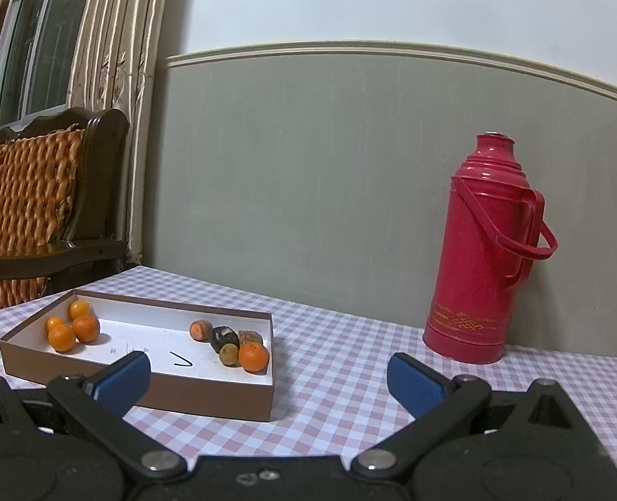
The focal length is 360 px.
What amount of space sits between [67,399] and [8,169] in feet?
3.988

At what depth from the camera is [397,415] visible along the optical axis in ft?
1.287

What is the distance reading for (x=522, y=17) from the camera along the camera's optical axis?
581mm

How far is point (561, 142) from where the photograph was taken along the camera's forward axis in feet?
1.921

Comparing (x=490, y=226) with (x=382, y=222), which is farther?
(x=382, y=222)

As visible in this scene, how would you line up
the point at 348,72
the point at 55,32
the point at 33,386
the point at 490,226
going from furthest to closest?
the point at 55,32 > the point at 348,72 > the point at 490,226 > the point at 33,386

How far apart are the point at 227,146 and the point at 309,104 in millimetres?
214

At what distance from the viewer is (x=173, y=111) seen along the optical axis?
0.852m

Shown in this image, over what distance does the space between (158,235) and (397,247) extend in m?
0.602

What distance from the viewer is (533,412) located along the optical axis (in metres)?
0.072

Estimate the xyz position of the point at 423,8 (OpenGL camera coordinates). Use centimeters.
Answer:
(26.6, 53.1, -65.0)

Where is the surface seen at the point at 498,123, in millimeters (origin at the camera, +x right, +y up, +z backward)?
(379, 250, -625)

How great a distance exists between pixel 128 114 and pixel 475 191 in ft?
2.698

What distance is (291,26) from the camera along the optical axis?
0.750 meters

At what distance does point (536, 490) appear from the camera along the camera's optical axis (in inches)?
1.66

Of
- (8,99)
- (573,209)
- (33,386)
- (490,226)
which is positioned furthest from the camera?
(8,99)

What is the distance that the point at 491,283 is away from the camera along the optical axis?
52.3 centimetres

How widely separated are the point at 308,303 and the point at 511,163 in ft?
1.647

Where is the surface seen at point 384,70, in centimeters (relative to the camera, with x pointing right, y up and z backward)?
(16.3, 37.1, -68.3)

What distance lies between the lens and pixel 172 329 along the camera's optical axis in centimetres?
53.1

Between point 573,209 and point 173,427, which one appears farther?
point 573,209

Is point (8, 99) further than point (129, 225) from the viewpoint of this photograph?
Yes

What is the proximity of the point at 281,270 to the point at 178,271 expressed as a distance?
29.0cm
